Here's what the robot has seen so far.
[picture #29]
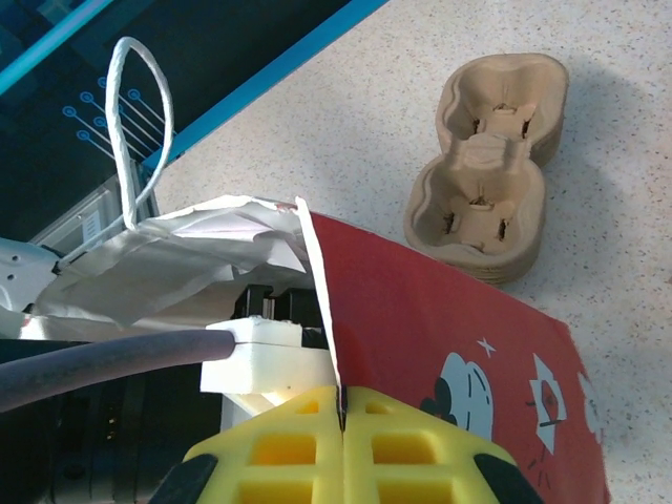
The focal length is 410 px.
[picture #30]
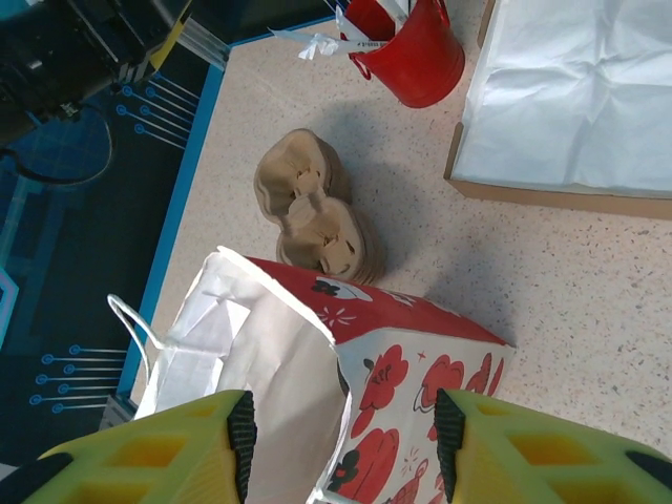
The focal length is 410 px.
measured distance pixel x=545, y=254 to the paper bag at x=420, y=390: 204mm
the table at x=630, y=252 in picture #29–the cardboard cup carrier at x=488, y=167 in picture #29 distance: 142mm
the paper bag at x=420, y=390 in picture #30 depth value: 253mm
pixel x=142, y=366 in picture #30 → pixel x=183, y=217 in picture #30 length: 289mm
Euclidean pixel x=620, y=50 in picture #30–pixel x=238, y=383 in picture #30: 401mm
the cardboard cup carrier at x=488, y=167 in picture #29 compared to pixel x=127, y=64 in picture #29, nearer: the cardboard cup carrier at x=488, y=167 in picture #29
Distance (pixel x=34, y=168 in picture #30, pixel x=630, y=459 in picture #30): 824mm
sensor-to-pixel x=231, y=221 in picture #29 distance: 129mm
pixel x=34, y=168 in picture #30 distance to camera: 661mm
